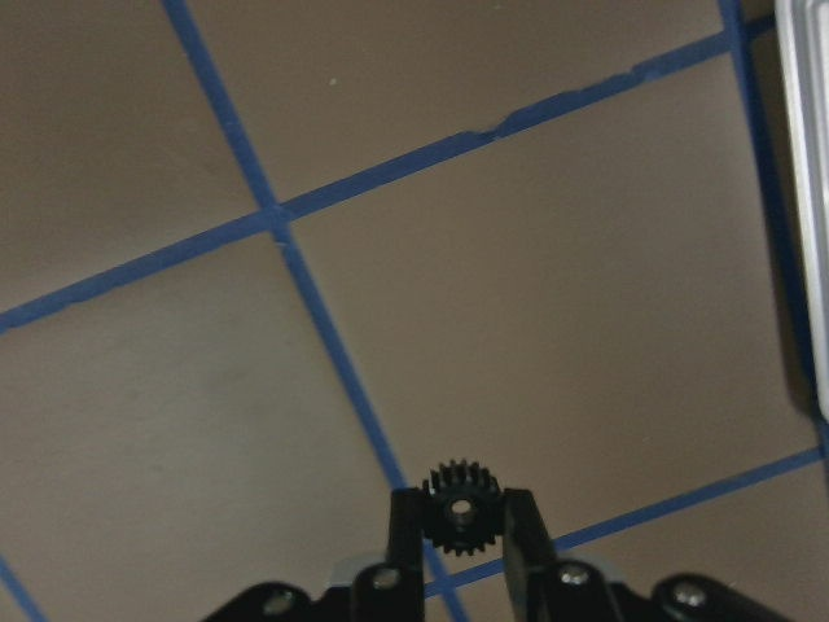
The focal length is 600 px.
Operator: Find the true width of the small black bearing gear seen at 464,508.
Robot: 20 millimetres.
Operator: Need depth of the small black bearing gear seen at 464,508 from the camera.
Robot: 154 millimetres.
